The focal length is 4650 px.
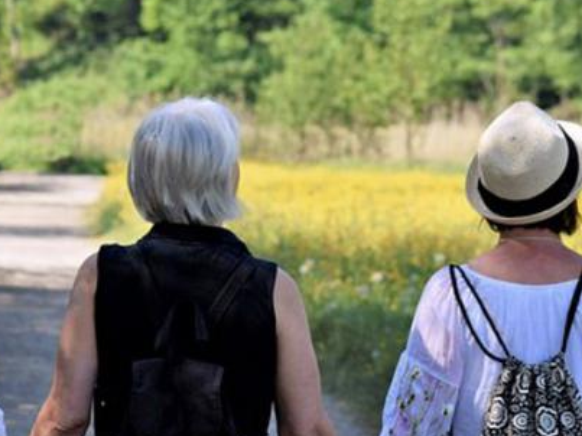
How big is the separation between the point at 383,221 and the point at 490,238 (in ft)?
14.8

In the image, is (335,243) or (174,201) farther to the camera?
(335,243)

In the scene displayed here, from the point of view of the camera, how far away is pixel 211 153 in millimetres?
8665

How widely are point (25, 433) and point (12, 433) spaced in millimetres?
174

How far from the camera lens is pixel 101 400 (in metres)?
8.75

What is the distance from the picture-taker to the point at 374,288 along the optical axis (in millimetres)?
33384

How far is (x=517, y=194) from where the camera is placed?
9.14 metres

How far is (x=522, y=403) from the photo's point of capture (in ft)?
28.5

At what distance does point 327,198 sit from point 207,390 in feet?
163

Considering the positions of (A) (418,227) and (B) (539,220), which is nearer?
(B) (539,220)

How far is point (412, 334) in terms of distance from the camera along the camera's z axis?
906cm

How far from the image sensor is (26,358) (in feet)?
104

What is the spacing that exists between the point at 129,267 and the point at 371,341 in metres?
20.6

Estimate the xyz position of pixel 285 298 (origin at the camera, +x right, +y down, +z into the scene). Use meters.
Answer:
(-0.01, 0.15, 8.68)

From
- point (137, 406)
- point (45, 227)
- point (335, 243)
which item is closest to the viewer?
point (137, 406)

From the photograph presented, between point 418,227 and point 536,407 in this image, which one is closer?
point 536,407

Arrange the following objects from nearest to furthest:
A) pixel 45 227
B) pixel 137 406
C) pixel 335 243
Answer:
pixel 137 406
pixel 335 243
pixel 45 227

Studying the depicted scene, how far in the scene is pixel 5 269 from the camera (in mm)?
49083

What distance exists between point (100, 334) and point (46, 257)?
44771 millimetres

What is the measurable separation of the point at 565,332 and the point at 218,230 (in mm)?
686

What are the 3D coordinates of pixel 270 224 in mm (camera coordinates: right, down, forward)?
(-202, 65, 46505)

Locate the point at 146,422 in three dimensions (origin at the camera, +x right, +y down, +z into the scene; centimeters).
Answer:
(-26, 37, 852)

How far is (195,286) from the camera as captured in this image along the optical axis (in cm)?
864
